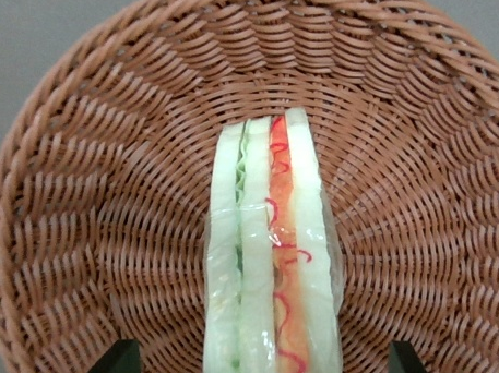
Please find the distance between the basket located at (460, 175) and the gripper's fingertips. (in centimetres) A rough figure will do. roughly 15 cm
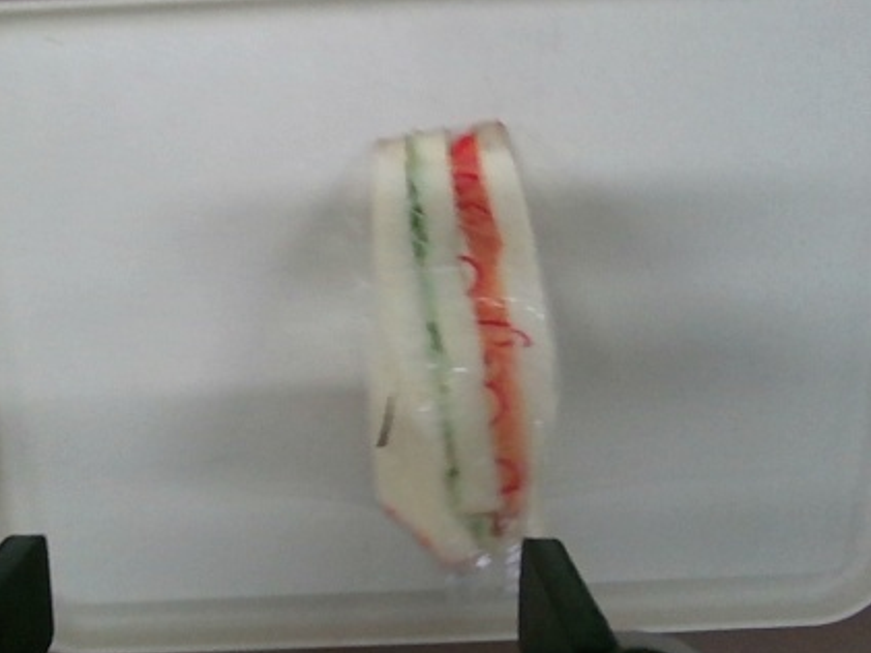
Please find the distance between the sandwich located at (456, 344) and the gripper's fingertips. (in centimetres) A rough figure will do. roughly 9 cm
